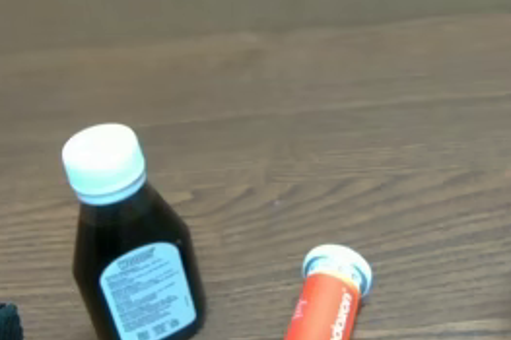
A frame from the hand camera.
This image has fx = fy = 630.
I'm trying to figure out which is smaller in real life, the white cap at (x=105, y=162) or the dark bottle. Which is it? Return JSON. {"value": "white cap"}
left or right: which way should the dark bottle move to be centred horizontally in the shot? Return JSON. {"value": "right"}
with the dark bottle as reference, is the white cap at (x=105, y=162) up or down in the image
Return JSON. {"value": "up"}
